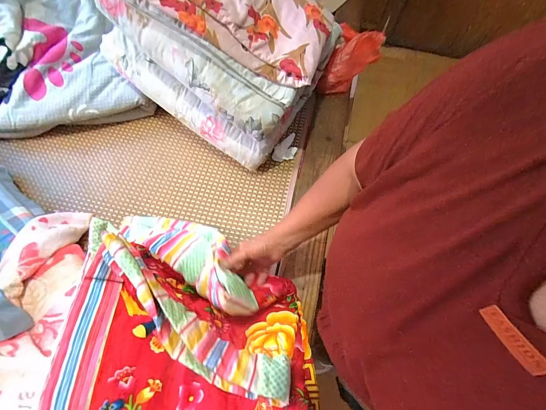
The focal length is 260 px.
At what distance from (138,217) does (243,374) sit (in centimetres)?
46.6

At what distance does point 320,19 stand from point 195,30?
300 mm

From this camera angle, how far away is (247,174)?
752 mm

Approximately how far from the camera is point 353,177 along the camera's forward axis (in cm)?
38.8

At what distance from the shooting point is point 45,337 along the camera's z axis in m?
0.485

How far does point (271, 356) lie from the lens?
459mm

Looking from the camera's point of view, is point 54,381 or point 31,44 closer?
point 54,381

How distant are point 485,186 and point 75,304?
60.2 cm

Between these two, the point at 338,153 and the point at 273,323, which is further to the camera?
the point at 338,153

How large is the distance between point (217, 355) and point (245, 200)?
1.285 feet

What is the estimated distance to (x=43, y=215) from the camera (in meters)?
0.610

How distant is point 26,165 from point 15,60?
0.274m

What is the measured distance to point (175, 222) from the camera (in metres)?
0.661

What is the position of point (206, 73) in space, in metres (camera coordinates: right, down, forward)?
(-0.147, -0.289, 0.578)

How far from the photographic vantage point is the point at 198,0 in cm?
53.1

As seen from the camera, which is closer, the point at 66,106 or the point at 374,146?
the point at 374,146

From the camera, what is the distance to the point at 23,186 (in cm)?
69.6

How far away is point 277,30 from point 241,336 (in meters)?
0.657

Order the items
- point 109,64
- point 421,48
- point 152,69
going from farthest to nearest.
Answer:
1. point 421,48
2. point 109,64
3. point 152,69

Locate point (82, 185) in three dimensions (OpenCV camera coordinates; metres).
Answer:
(-0.523, -0.054, 0.716)

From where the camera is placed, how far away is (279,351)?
0.455 metres

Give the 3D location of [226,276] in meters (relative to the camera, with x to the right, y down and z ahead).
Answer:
(-0.079, 0.120, 0.444)

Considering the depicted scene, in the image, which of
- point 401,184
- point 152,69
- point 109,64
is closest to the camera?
point 401,184
